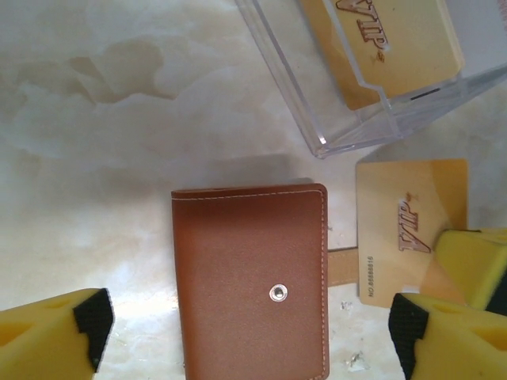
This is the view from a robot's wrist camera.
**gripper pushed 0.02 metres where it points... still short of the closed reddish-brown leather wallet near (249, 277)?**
Yep

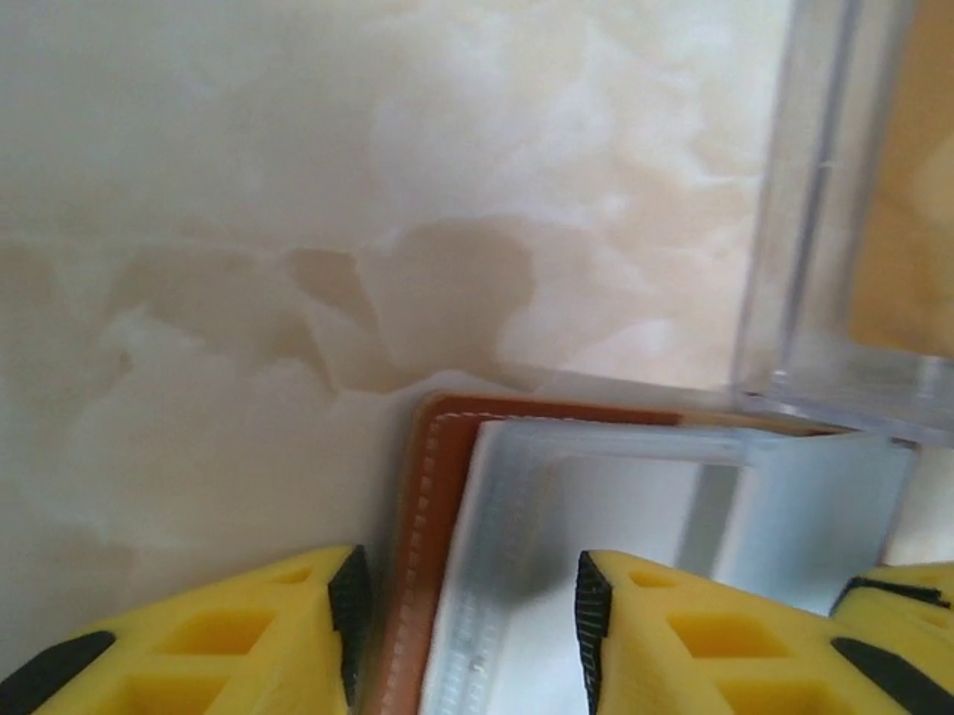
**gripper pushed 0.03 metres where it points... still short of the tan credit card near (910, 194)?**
Yep

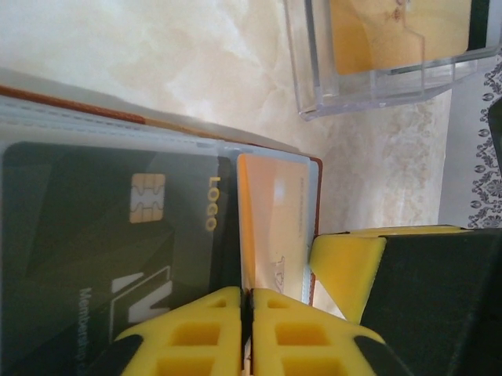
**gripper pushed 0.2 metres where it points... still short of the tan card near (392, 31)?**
Nope

